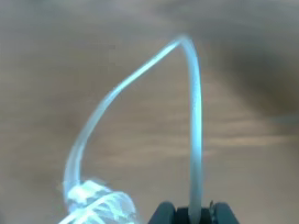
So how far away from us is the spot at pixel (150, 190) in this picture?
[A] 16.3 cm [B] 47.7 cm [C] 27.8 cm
B
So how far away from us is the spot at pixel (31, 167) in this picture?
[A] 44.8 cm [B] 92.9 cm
A
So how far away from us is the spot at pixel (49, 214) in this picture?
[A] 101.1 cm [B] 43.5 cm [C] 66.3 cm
B
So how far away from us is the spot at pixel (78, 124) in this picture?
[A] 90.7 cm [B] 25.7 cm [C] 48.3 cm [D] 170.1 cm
C
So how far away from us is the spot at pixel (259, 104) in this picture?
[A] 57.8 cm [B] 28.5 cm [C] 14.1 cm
A
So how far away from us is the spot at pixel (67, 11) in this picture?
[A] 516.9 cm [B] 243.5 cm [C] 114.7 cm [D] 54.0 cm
D
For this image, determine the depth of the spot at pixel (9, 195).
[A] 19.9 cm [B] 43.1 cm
B
